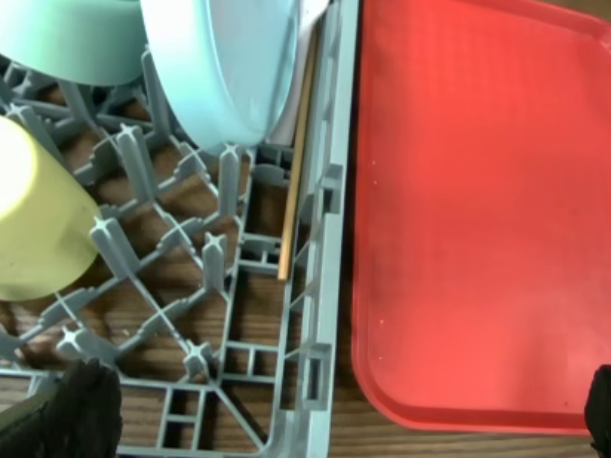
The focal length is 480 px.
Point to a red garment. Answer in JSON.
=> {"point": null}
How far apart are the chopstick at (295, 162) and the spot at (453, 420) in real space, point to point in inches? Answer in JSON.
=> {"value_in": 8.0}
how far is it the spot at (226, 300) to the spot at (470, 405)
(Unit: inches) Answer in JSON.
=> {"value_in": 7.2}
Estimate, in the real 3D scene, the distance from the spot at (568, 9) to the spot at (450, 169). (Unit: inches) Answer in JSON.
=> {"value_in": 9.8}
